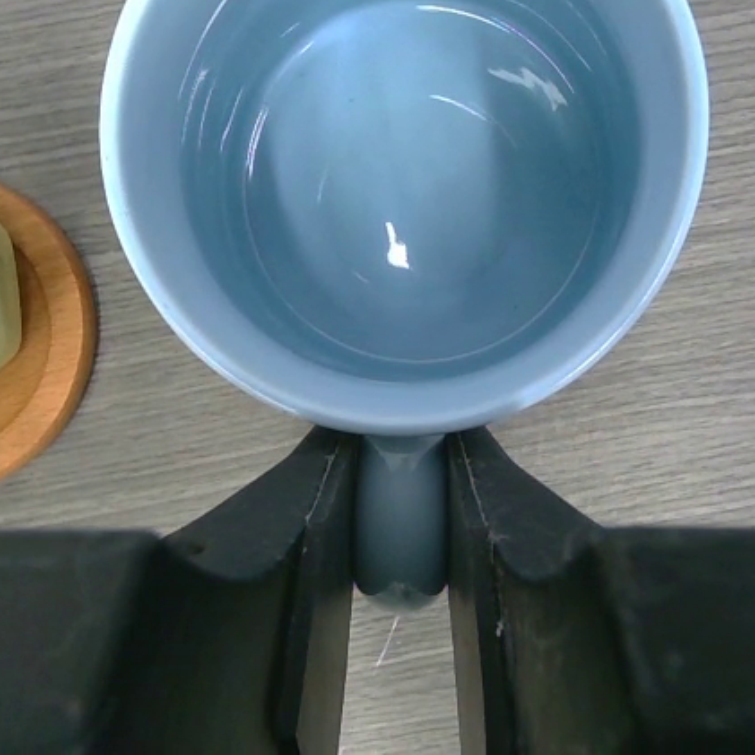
**In this wrist-cam shot, is the coaster at column 17, row 413 on the left or the right side of the fingers?
1: right
2: left**
2

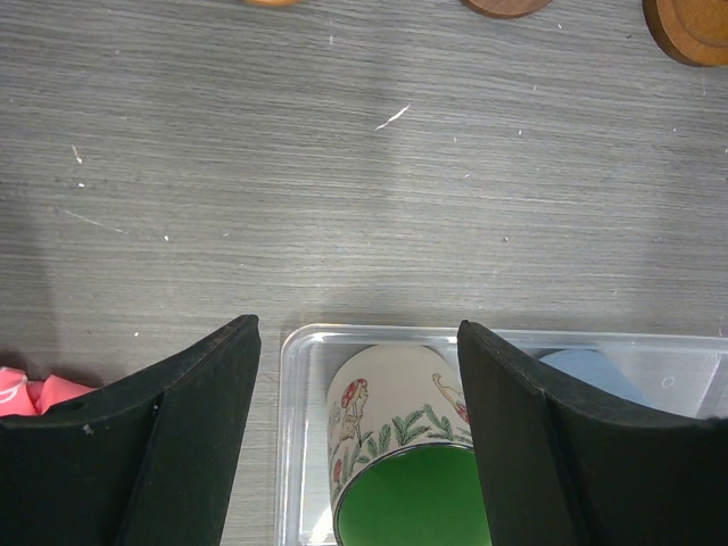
**In this wrist-cam shot, is the pink cloth at column 24, row 397 on the left or the right side of the fingers?
1: left
2: right**
1

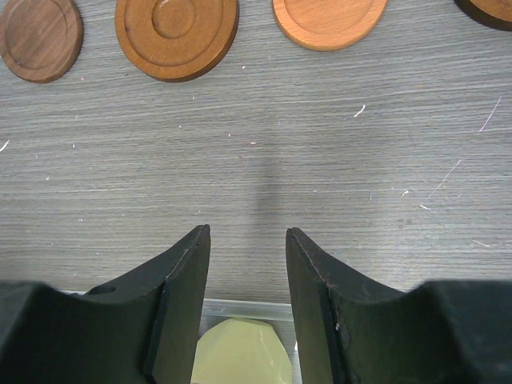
**In this wrist-cam shot, is the orange coaster at column 318, row 24 on the left or the right side of the fingers?
1: left
2: right**
2

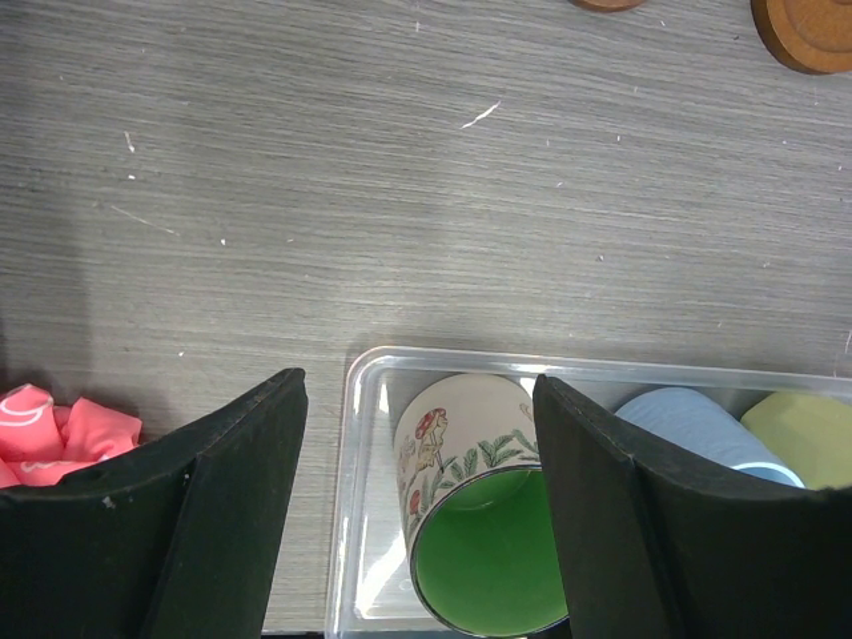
**In this wrist-cam shot, is the pink cloth at column 48, row 439 on the left or the right side of the fingers?
1: right
2: left**
2

